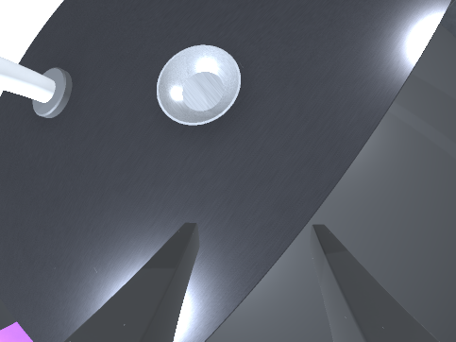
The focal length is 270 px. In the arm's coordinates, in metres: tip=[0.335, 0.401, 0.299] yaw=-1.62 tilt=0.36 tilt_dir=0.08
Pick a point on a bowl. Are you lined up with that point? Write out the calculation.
Bowl: at (198, 85)
Spot straight below the gripper: (263, 203)
Gap right in the image: about -0.091 m
Gap up in the image: about 0.158 m
Image right, in the arm's axes = (cos(yaw), sin(yaw)) = (cos(-1.62), sin(-1.62)) = (-0.049, -0.999)
Image up, in the arm's axes = (-sin(yaw), cos(yaw)) = (0.999, -0.049)
Move = gap right * image right + gap up * image up = -0.091 * (-0.049, -0.999) + 0.158 * (0.999, -0.049) = (0.162, 0.083) m
Goal = tip + move = (0.335, 0.401) + (0.162, 0.083) = (0.497, 0.484) m
Length of the move = sqrt(0.162^2 + 0.083^2) = 0.182 m
Lined up (within 0.02 m)? 0.182 >= 0.02, so no
